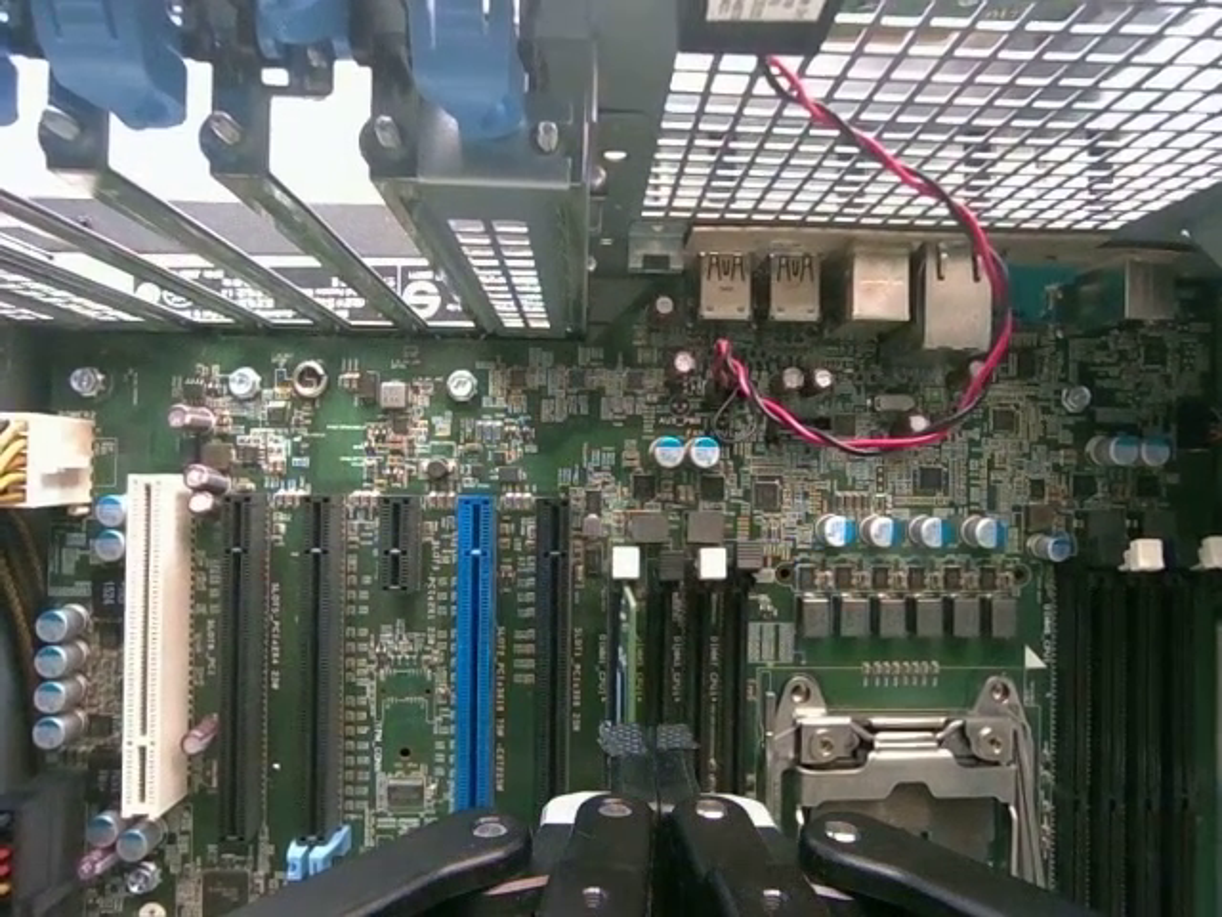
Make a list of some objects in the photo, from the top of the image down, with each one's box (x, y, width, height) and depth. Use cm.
- blue plastic latch: [29, 0, 158, 130]; 8.4 cm
- blue plastic latch: [409, 0, 116, 139]; 8.5 cm
- green motherboard: [50, 313, 1162, 604]; 20.6 cm
- white power connector: [0, 413, 94, 95]; 18.8 cm
- blue plastic latch: [307, 825, 44, 52]; 19.0 cm
- blue plastic latch: [286, 841, 23, 42]; 19.0 cm

